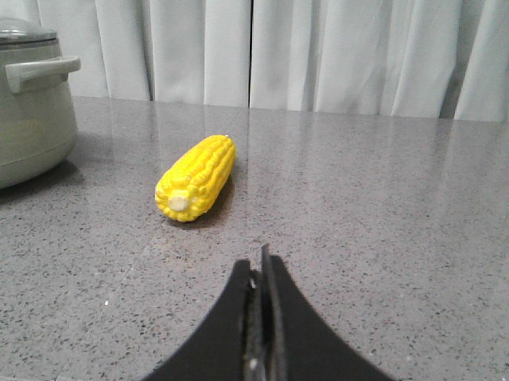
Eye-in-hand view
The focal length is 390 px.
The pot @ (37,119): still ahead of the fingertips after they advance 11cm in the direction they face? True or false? True
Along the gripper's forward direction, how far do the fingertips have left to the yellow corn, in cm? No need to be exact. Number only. 20
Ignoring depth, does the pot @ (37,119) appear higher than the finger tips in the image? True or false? True
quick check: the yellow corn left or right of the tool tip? left
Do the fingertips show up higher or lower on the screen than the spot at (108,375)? Higher
